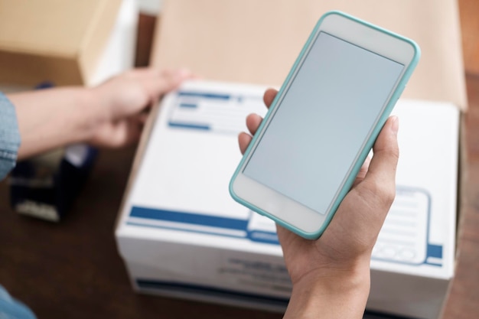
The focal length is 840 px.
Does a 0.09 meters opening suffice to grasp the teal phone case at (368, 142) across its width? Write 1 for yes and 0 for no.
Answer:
1
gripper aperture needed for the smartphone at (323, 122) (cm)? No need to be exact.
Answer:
Roughly 7 centimeters
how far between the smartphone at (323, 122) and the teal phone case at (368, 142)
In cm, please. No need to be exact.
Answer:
Roughly 4 centimeters
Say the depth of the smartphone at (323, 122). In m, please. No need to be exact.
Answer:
Roughly 0.53 meters
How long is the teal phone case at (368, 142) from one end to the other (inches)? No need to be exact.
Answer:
Roughly 5 inches
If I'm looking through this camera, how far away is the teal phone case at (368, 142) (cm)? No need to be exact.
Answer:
Roughly 50 centimeters
